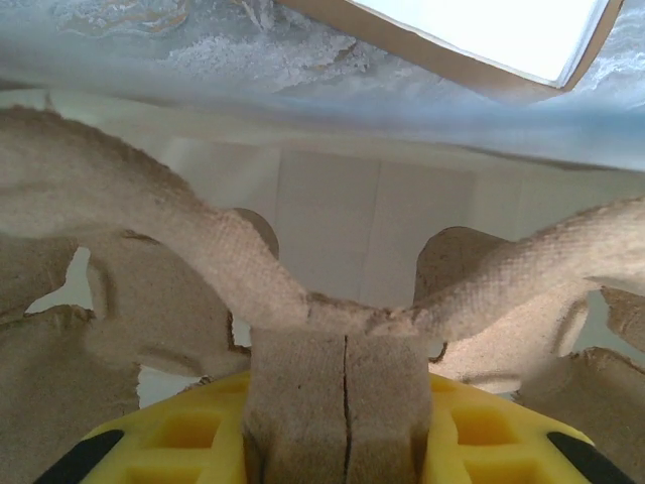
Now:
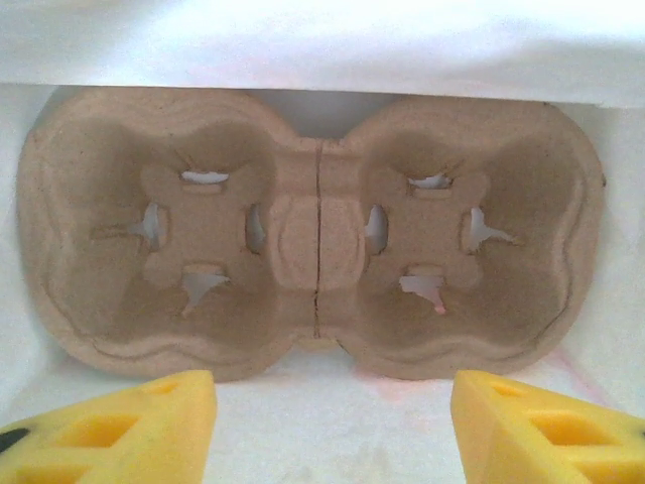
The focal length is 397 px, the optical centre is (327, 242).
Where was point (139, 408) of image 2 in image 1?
on the gripper
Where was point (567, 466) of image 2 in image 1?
on the gripper
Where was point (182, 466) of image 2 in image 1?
on the gripper
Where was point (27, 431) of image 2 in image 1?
on the gripper
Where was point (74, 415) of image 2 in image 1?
on the gripper
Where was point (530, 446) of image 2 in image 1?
on the gripper
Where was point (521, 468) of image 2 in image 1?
on the gripper
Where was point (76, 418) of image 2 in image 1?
on the gripper
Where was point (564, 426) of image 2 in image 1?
on the gripper
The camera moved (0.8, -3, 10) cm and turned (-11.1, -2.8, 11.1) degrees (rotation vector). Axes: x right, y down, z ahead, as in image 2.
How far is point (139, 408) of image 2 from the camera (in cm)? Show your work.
Same point in image 1: it moves with the camera, so can't triangulate
Estimated depth ≈ 7.1 cm
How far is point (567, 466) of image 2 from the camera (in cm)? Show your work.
Same point in image 1: it moves with the camera, so can't triangulate
Estimated depth ≈ 5.4 cm
